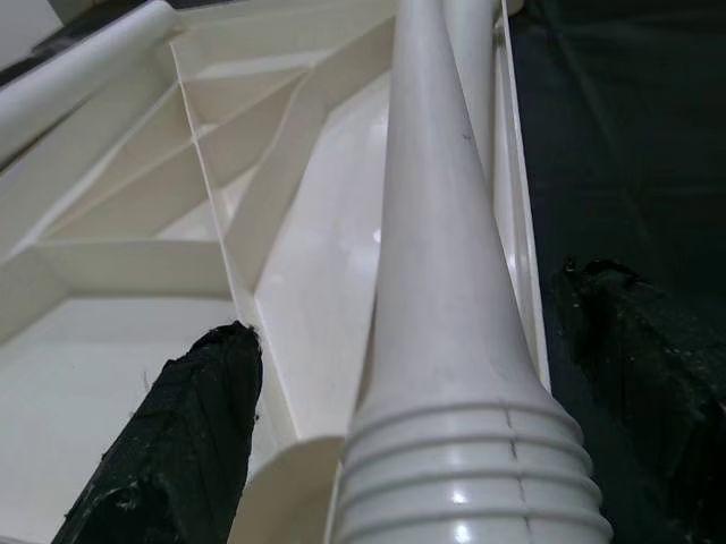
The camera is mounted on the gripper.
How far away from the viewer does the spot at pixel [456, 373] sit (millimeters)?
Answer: 74 mm
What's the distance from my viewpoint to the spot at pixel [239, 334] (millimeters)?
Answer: 93 mm
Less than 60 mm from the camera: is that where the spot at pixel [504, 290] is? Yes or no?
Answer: no
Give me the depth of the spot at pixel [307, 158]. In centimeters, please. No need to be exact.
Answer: 23 cm
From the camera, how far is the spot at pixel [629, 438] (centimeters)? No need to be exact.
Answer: 8 cm
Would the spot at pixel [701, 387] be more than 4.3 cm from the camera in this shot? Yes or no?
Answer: yes
